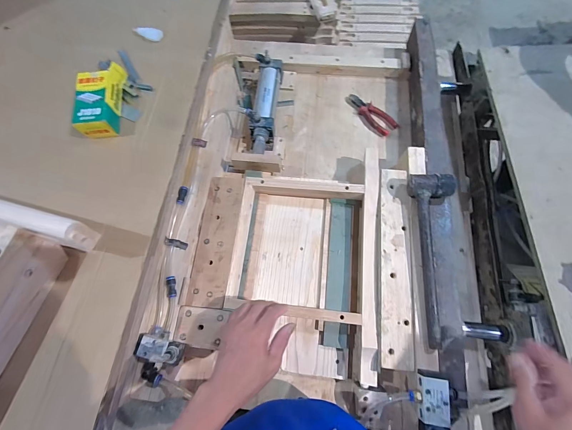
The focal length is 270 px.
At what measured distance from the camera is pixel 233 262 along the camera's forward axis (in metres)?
0.566

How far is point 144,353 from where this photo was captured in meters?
0.477

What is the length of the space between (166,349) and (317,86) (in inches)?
29.28

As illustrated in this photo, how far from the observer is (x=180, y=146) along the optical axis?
21.75 inches

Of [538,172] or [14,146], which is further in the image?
[14,146]

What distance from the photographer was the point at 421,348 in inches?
19.09

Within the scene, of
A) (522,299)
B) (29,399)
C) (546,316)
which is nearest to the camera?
(29,399)

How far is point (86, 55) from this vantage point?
0.754 metres

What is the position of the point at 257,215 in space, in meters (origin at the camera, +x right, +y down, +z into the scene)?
(-0.067, 0.001, 0.647)

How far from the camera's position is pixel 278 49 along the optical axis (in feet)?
2.752

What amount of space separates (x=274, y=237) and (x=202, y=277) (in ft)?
0.585

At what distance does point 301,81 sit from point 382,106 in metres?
0.241

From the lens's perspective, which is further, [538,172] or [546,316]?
[538,172]

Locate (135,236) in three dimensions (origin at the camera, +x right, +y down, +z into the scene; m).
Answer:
(-0.271, 0.038, 0.486)

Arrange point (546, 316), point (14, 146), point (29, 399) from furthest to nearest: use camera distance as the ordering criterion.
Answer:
point (14, 146) > point (546, 316) > point (29, 399)

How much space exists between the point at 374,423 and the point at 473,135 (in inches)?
27.19

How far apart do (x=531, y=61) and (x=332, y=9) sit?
1.982 ft

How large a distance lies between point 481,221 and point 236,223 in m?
0.560

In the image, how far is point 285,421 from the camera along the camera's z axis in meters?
0.371

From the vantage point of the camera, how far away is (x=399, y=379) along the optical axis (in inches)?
21.20

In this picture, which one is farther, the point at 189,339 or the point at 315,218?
the point at 315,218

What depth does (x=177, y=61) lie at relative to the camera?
62.0cm

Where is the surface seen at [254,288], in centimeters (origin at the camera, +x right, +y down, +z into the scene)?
(-7.0, 15.9, 59.2)
